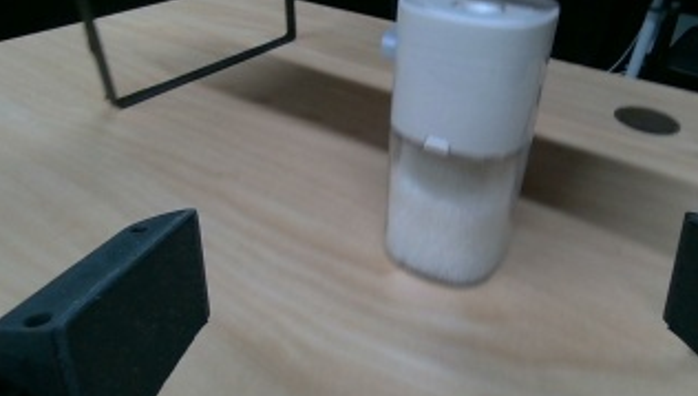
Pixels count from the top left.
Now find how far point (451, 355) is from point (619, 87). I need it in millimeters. 414 millimeters
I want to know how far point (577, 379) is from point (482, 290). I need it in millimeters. 65 millimeters
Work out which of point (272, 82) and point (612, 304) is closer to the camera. Point (612, 304)
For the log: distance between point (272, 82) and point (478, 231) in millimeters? 304 millimeters
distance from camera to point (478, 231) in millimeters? 255 millimeters
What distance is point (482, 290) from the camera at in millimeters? 263 millimeters
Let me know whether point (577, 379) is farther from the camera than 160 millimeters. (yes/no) Yes
